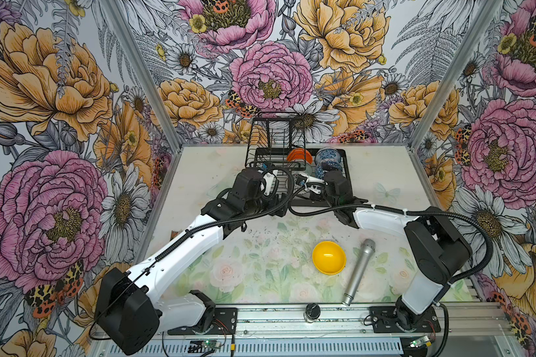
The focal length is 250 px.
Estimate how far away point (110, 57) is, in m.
0.808
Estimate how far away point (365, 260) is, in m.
0.852
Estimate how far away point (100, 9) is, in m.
0.763
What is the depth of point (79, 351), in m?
0.684
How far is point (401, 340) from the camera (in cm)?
72.7
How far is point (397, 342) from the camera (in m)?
0.725
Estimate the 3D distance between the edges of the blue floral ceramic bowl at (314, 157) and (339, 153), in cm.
11.3
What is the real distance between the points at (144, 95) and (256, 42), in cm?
50.1
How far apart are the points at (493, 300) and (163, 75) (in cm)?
142.5
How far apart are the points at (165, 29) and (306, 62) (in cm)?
51.3
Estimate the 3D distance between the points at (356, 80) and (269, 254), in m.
0.766
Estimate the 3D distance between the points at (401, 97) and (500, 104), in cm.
36.0
